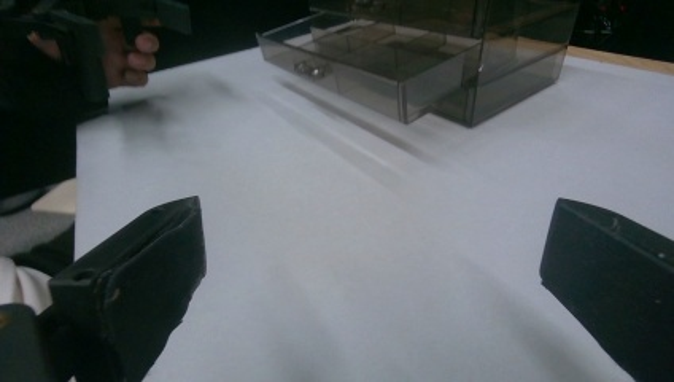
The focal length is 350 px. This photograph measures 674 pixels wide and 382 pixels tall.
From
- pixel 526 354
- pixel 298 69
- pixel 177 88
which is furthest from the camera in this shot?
pixel 177 88

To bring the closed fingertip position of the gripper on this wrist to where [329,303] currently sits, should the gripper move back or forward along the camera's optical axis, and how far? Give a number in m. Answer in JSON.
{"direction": "forward", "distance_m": 0.060}

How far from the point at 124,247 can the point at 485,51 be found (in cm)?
26.3

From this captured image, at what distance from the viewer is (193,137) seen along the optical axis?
0.33 metres

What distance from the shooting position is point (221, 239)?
215 mm

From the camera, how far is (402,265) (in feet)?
0.61

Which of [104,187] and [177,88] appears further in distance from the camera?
[177,88]

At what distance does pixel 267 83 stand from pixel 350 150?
0.636 ft

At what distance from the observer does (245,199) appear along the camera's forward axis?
0.803 ft

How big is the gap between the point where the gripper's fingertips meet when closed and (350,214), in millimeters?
110

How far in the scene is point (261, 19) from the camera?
58.5cm

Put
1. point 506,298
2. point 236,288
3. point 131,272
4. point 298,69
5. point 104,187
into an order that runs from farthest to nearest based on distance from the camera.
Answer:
point 298,69 > point 104,187 > point 236,288 > point 506,298 > point 131,272

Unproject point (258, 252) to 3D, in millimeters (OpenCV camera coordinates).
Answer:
(-46, 36, 204)

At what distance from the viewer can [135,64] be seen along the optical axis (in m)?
0.35

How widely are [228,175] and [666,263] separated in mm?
255

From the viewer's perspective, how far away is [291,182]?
25.5 centimetres

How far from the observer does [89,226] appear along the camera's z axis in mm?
237

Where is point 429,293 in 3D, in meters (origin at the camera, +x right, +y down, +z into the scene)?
(0.046, 0.051, 0.171)

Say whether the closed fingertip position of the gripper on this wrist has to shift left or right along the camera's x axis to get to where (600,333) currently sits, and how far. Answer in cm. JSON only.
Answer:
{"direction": "right", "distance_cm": 4.9}

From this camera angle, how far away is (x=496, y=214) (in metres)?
0.21

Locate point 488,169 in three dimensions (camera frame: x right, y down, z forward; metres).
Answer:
(0.108, -0.015, 0.244)

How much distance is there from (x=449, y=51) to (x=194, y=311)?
0.819 feet

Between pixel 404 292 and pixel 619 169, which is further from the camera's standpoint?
pixel 619 169

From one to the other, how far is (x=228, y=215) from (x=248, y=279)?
0.06m

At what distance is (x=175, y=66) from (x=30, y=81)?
8.52 inches

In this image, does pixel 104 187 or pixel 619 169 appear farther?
pixel 104 187

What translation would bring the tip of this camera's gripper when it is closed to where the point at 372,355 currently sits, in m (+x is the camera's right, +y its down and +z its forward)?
(0.007, 0.065, 0.037)
